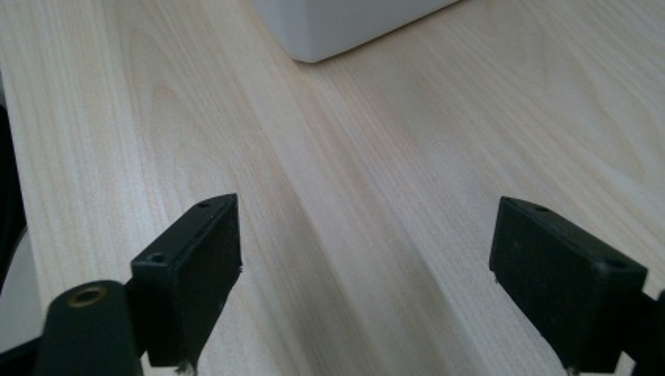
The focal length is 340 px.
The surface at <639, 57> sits 17.1 cm from the camera.
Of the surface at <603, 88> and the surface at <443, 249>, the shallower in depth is the surface at <443, 249>.
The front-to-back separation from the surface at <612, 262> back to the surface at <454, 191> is 8.4 cm.
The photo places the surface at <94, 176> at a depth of 15.0 cm.
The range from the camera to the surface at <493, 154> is 15.3 cm.
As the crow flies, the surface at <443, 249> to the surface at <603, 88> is 11.7 cm.
